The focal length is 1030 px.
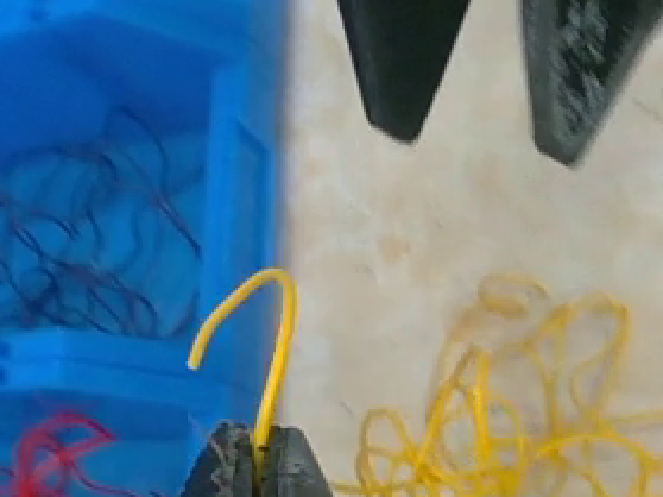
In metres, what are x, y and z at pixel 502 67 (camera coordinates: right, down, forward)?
(0.072, -0.076, 0.450)

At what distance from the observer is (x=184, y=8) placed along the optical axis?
0.43 meters

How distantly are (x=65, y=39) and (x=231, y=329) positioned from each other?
142 millimetres

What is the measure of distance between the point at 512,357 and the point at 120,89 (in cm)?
21.3

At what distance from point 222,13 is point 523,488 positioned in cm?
23.3

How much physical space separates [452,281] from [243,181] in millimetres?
97

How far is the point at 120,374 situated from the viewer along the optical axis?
0.38 meters

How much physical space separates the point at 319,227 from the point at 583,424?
148mm

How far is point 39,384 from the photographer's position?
36.7cm

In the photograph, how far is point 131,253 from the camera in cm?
50.6

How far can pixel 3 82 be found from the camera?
0.47 metres

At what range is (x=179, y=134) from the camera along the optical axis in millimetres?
512

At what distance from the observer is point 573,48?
0.19m

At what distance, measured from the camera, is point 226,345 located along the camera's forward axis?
407 mm

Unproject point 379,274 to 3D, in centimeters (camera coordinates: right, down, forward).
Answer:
(2.0, 1.2, 44.7)

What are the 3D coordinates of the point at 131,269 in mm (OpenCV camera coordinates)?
(-99, 11, 503)

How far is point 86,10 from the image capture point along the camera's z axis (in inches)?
16.18
